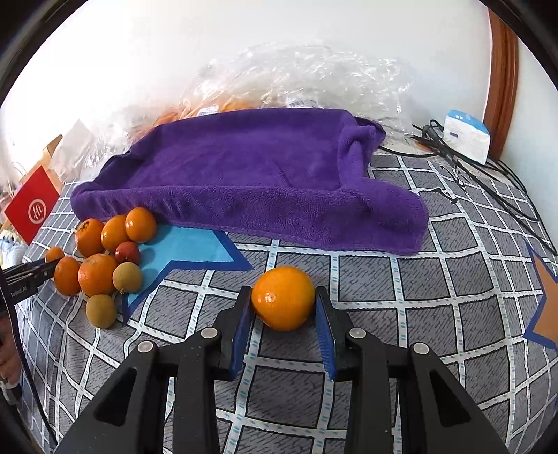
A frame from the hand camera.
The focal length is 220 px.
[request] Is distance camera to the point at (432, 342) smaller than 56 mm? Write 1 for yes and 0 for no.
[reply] 0
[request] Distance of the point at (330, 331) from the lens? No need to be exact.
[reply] 77 mm
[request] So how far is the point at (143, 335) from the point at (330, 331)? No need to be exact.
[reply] 120 mm
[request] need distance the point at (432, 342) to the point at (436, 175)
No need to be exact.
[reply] 184 mm
